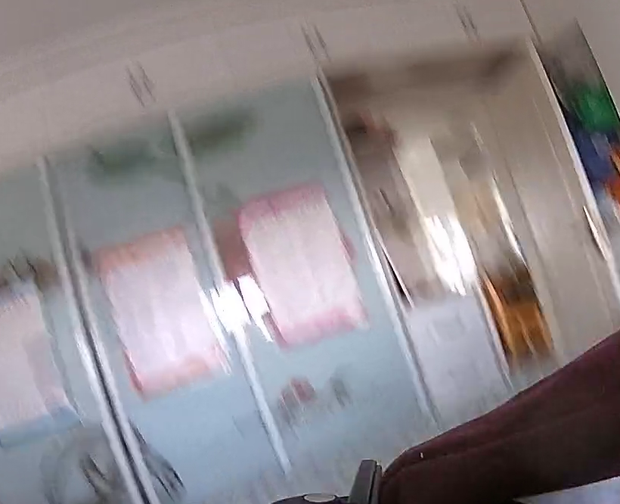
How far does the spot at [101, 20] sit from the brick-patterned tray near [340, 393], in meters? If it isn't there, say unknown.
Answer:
unknown
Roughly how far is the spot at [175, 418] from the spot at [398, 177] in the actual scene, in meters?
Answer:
1.73
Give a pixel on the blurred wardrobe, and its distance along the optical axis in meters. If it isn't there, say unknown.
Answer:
[213, 302], 2.53 m
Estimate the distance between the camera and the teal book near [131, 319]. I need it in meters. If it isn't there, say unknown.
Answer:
unknown
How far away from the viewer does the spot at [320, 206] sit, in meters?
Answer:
2.69
